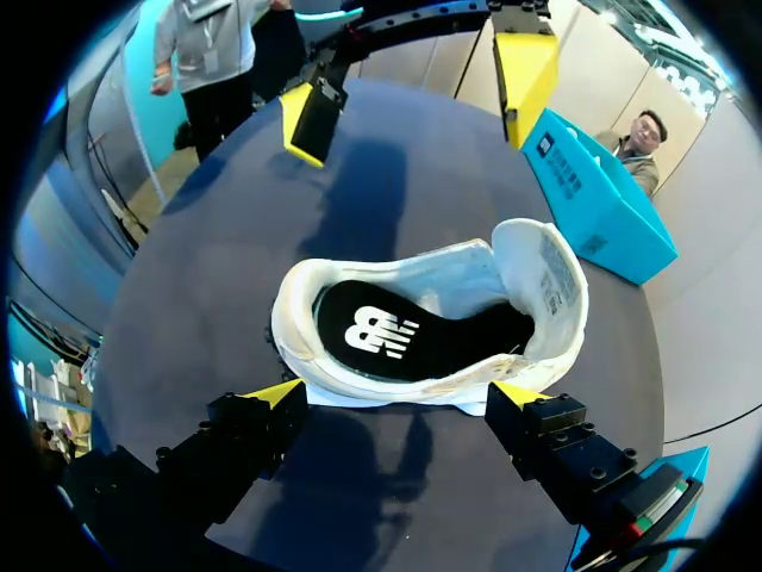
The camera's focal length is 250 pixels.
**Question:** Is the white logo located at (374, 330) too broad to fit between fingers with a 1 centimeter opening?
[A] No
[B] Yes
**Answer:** [B] Yes

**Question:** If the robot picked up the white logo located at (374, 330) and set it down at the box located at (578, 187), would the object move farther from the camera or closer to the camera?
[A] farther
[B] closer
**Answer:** [A] farther

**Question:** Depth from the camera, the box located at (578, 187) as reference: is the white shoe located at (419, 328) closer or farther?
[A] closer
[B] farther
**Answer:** [A] closer

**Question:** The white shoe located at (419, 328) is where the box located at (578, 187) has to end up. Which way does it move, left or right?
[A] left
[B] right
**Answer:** [A] left

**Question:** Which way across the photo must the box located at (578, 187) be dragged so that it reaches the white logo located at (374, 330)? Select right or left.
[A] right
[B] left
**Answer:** [B] left

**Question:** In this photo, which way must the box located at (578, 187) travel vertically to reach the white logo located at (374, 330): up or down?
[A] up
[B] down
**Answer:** [B] down

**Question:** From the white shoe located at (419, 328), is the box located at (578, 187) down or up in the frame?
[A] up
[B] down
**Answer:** [A] up

